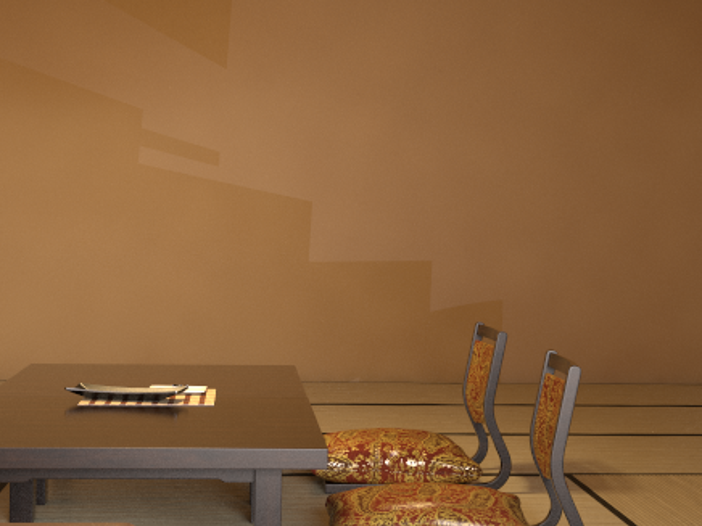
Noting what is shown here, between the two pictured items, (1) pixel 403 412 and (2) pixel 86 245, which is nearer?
(1) pixel 403 412

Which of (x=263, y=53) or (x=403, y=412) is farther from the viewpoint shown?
(x=263, y=53)

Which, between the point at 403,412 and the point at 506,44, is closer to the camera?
the point at 403,412

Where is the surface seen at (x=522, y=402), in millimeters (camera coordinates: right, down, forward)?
(869, 709, 7269)

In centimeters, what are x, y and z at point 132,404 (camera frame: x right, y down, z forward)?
(-65, 42, 424)

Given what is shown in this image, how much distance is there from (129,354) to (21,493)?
12.4ft

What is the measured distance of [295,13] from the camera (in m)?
8.01

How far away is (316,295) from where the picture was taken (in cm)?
807

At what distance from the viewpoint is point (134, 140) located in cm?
796

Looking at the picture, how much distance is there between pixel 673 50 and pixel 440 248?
1.77m

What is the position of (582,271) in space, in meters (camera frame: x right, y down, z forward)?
(1.32, 0.04, 8.18)

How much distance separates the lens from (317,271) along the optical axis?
317 inches

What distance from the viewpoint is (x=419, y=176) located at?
319 inches

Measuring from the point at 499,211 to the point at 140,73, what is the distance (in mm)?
2174

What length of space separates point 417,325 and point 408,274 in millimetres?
298

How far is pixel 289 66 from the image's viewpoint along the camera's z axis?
8018 millimetres

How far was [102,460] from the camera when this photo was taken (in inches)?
136

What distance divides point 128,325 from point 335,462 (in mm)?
3466

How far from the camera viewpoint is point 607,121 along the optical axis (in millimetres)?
8172

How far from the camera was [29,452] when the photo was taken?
11.3 ft

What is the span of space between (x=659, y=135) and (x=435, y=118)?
1300 mm
